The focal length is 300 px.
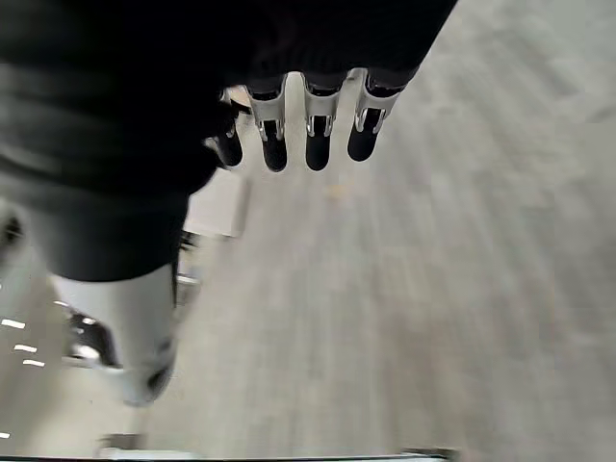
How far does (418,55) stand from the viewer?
0.216 ft

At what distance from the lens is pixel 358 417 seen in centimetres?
88.8

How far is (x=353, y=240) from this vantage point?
1.19 m

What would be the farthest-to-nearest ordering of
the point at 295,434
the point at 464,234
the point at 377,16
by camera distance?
the point at 295,434, the point at 464,234, the point at 377,16

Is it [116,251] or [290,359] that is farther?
[290,359]

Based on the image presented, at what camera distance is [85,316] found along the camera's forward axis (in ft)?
0.24

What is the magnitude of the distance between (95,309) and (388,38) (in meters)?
0.09

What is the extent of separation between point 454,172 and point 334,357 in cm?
71.2

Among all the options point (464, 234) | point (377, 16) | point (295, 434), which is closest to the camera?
point (377, 16)

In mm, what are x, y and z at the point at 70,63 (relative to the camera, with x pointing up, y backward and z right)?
(26, -42, -31)

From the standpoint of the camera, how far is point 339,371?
40.09 inches

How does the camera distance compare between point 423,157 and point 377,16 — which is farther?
point 423,157

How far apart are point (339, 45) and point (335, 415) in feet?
3.54

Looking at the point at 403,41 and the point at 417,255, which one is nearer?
the point at 403,41

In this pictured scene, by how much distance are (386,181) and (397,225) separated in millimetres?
214

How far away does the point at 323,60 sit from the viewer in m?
0.06

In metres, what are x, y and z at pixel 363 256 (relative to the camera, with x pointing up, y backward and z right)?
(-0.040, -1.112, 0.257)

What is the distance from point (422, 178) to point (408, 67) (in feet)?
3.38

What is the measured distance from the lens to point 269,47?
0.185 feet

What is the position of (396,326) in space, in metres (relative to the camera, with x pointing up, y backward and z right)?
(-0.236, -0.885, 0.300)

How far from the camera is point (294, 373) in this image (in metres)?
1.23

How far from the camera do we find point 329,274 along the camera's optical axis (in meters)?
1.26

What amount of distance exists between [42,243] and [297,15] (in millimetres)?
67
